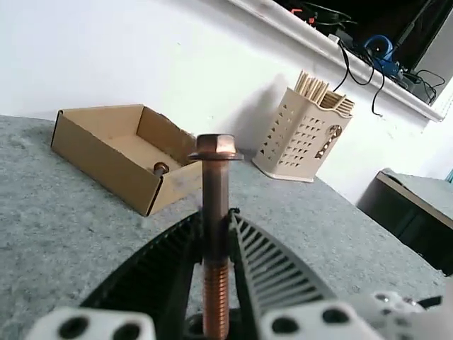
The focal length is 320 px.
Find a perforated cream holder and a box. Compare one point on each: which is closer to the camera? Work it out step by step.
Perforated cream holder: at (306, 129), depth ≈ 56.3 cm
Box: at (122, 159), depth ≈ 34.2 cm
Depths: 34.2 < 56.3
Answer: box
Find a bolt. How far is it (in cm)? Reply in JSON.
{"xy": [216, 149], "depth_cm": 11.3}
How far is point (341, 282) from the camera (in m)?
0.400
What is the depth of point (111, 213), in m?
0.329
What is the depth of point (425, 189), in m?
1.165
